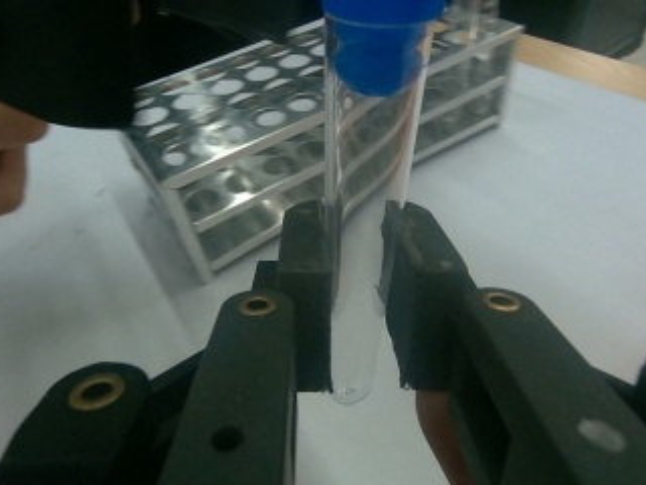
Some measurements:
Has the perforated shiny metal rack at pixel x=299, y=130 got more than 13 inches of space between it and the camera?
Nope.
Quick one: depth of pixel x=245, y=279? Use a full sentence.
Pixel x=245, y=279 appears at a camera distance of 10 inches.
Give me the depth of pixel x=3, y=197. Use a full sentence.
The z-distance from the camera to pixel x=3, y=197 is 6 inches.
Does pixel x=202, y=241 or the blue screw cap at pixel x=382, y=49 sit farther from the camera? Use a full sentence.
Measured from the camera, the farther of pixel x=202, y=241 and the blue screw cap at pixel x=382, y=49 is pixel x=202, y=241.
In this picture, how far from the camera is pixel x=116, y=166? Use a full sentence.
In this image, the depth of pixel x=116, y=166 is roughly 13 inches.
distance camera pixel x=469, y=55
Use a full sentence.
The estimated depth of pixel x=469, y=55 from the camera is 11 inches.
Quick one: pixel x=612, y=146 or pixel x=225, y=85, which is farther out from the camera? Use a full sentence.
Out of pixel x=225, y=85 and pixel x=612, y=146, the one further from the camera is pixel x=612, y=146.
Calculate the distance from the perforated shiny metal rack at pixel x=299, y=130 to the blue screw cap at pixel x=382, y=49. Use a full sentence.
The segment joining the perforated shiny metal rack at pixel x=299, y=130 and the blue screw cap at pixel x=382, y=49 has a length of 7 inches.
